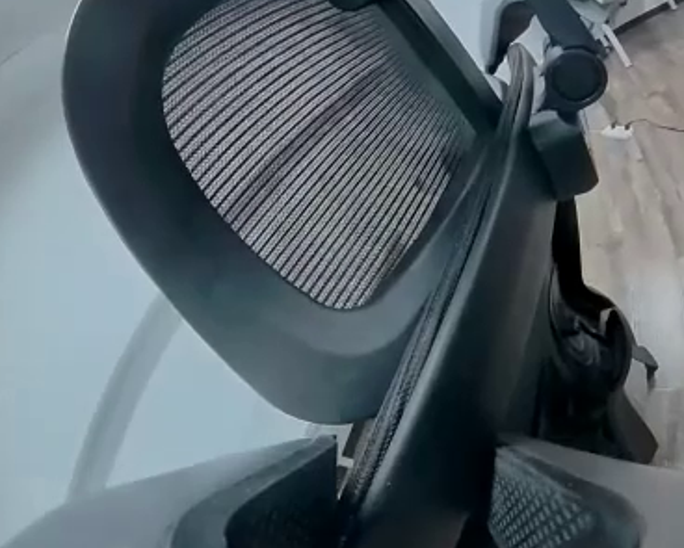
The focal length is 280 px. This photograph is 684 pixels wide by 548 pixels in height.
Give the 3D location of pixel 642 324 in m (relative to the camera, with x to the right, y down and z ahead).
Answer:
(1.012, 0.152, 0.610)

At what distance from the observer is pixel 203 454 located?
1.30m

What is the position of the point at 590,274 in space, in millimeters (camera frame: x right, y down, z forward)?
(1039, -23, 903)

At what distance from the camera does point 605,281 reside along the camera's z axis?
82.4cm

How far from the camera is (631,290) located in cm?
70.2

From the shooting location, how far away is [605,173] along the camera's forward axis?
107.0cm

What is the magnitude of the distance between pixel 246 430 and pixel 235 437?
2.87 inches

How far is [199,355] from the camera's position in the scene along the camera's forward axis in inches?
56.25

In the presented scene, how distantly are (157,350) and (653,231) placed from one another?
2359mm

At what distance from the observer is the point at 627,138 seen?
1.01m

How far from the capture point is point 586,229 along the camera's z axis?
3.392 feet

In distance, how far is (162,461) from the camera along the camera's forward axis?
119.7 cm

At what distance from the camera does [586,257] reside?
959 mm

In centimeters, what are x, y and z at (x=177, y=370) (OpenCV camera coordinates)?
(-87.0, 47.7, 136.3)

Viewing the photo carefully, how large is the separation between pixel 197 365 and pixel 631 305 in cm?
198.3
